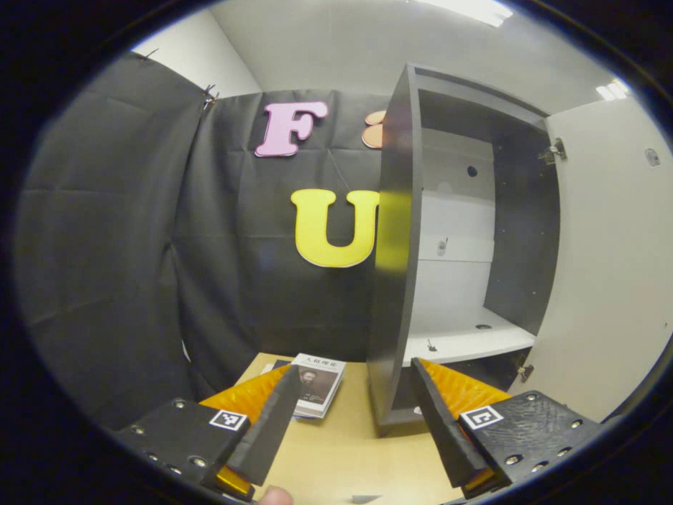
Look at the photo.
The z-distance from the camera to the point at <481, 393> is 8 centimeters.
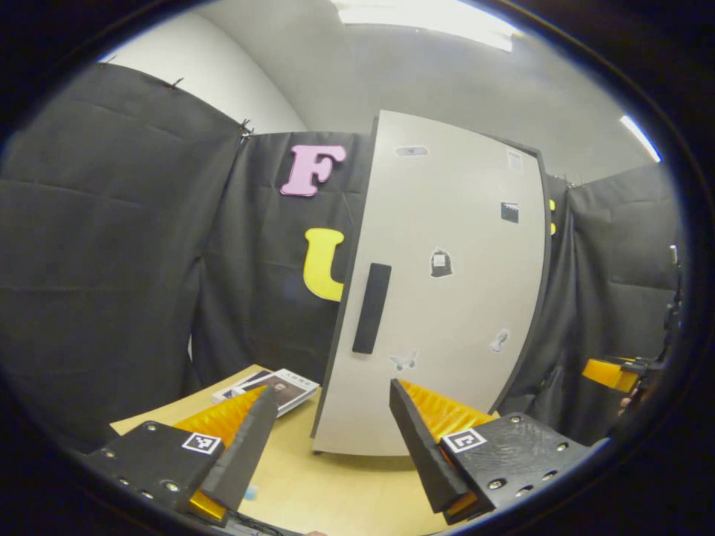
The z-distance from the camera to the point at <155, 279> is 74 centimeters.
